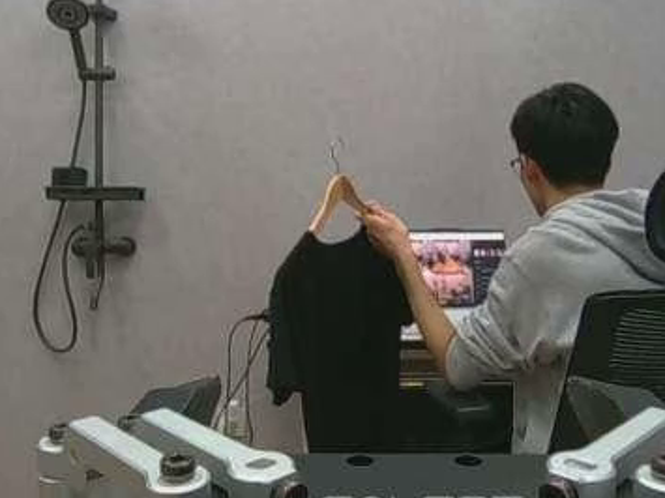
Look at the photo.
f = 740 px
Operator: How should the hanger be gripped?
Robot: Hold it by the wooden part near the hook, keeping it upright so the clothing doesn't slip off.
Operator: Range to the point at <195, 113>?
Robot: Its depth is about 7.6 ft.
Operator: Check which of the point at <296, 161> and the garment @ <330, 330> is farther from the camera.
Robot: The point at <296, 161> is deeper.
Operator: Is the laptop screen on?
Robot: Yes, it's lit up.
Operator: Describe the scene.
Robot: A person in a grey hoodie sits facing away beside a laptop, holding up a black top on a wooden hanger. A dark shower set is mounted on the plain grey wall to the left. Silver and black mechanical parts are visible along the bottom of the view.
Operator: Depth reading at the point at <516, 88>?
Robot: Roughly 7.5 ft from the viewpoint.
